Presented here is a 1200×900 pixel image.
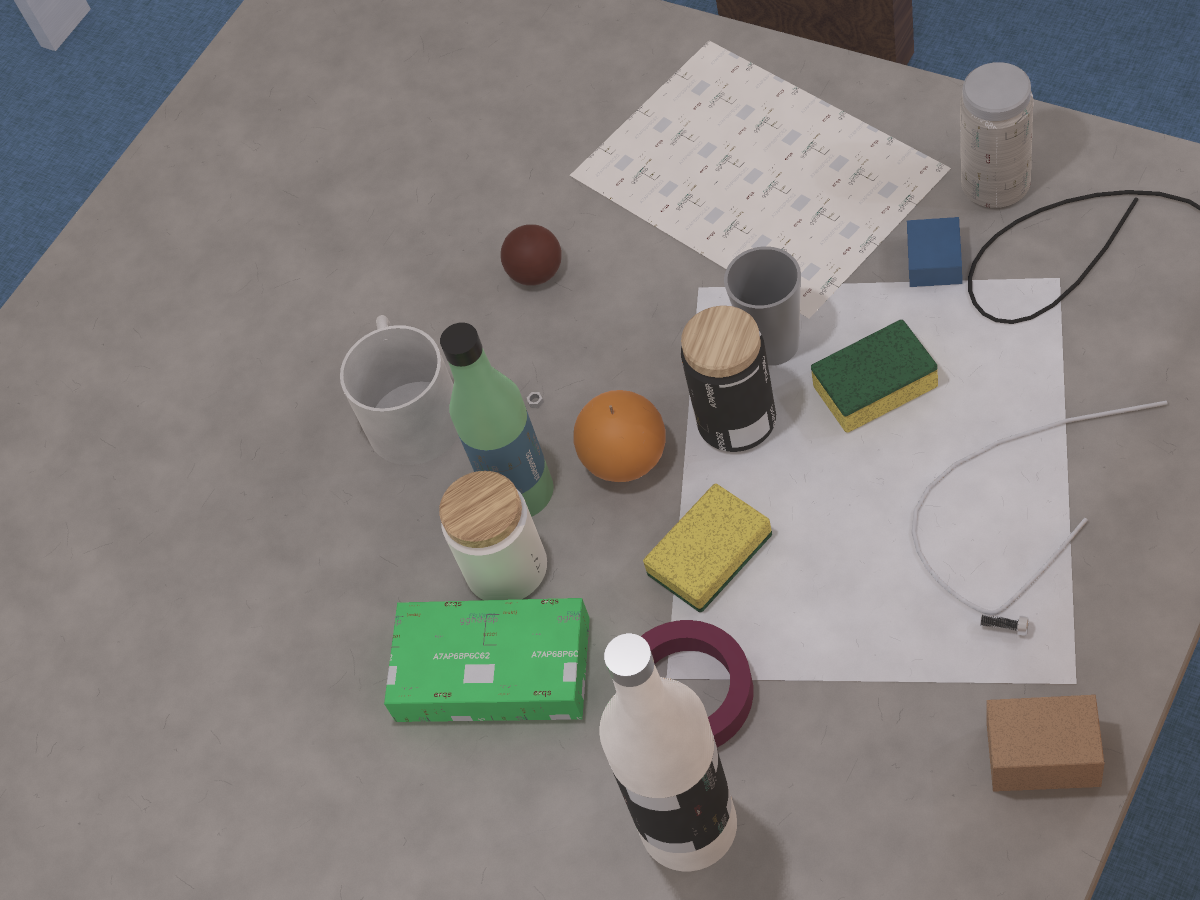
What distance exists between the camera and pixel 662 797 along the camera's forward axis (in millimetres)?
1323

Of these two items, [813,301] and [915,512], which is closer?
[915,512]

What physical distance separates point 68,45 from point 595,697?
231.6 cm

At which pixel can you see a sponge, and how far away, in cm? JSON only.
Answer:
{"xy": [874, 375], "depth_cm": 161.8}

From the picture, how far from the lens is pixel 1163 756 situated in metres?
2.39

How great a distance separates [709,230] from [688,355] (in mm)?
265

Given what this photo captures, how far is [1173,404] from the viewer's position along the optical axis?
159.3 centimetres

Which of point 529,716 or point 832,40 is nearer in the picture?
point 529,716

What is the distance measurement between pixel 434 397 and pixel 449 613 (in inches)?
7.69

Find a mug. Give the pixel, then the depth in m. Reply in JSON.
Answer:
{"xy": [397, 380], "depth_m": 1.727}

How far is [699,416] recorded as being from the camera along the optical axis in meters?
1.61

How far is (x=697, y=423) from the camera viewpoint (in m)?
1.64

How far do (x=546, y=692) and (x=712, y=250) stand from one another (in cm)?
47.8

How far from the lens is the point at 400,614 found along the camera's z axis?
156.9cm

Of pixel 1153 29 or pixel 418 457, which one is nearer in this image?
pixel 418 457

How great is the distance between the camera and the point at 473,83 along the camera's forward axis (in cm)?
192.8

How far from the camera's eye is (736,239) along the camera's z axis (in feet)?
5.78

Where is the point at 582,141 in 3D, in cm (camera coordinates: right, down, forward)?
(-1.7, -30.3, 186.1)

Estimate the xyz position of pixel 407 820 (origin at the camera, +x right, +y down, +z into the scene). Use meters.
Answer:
(-0.153, 0.295, 1.511)
